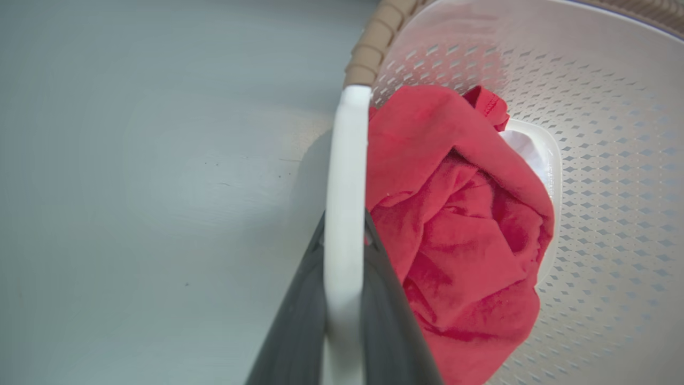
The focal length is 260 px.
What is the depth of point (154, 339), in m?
0.211
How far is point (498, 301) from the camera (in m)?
0.147
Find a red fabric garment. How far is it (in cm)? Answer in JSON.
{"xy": [459, 205], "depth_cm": 13.3}
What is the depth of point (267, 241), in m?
0.229
